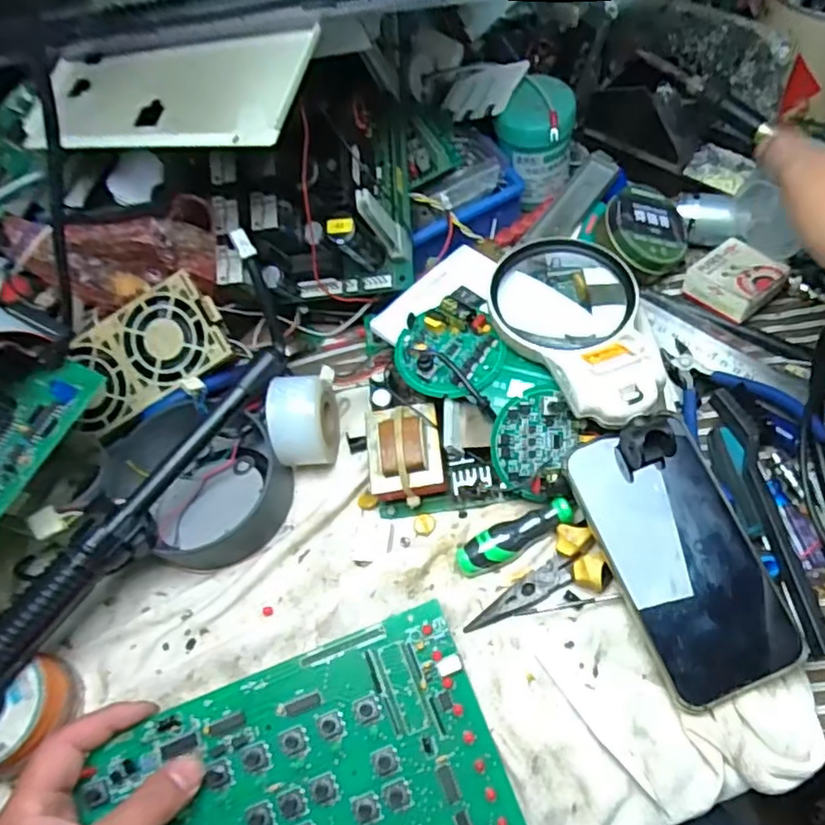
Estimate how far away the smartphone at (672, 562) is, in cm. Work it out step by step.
Edges: (621, 430), (753, 686)
True size across the line of sight ≈ 16.7 cm
Size in pixels = sqrt((753 - 621)^2 + (686 - 430)^2) = 288 px
Focal length ≈ 630 px
Depth = focal length * true size / size in pixels = 630 * 16.7 / 288 = 36.5 cm
